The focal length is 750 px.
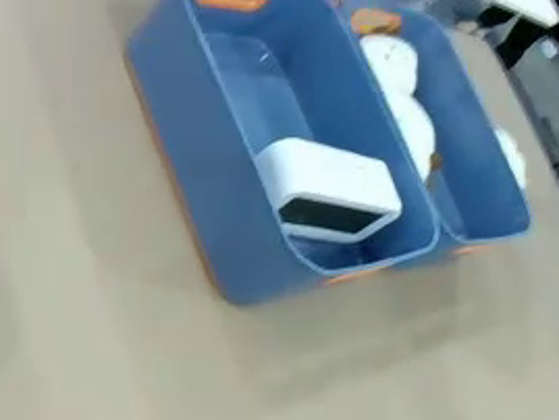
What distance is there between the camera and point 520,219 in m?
0.803

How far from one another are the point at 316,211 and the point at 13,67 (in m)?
0.263

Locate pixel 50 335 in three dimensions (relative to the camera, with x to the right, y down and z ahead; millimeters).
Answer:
(-148, 80, 468)

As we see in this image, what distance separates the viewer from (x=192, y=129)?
1.868ft

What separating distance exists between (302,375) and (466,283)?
0.300 meters

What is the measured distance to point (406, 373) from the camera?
0.689 metres

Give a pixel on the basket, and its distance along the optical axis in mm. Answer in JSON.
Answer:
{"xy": [198, 152], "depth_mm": 568}

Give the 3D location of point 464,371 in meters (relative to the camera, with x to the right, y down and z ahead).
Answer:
(0.192, 0.165, 0.753)

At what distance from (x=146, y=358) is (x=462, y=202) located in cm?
47.1

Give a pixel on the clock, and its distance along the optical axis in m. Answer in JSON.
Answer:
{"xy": [329, 190], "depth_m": 0.587}

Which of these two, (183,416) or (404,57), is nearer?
(183,416)

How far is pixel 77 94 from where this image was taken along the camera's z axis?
0.570m

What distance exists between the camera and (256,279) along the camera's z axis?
1.801ft

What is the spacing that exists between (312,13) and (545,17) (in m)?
1.105

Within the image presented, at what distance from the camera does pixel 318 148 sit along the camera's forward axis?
599 millimetres

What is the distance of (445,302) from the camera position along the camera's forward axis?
2.573ft

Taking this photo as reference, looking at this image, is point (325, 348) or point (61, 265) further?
point (325, 348)

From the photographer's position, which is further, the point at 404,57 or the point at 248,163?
the point at 404,57

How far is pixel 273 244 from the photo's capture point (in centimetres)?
52.4
